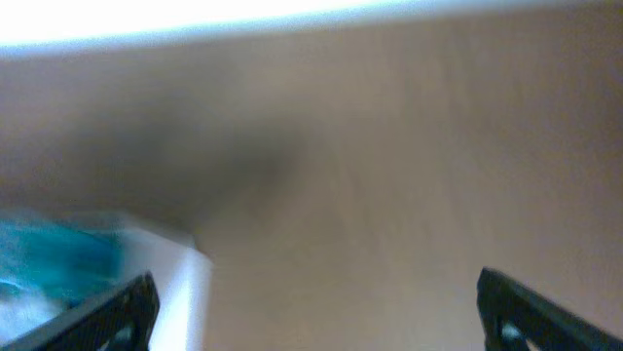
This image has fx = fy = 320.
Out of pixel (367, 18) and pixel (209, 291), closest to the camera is pixel (209, 291).
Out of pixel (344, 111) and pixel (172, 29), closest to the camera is pixel (344, 111).
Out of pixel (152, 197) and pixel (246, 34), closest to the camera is pixel (152, 197).
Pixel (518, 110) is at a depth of 282 mm.
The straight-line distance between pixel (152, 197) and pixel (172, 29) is 208 mm.
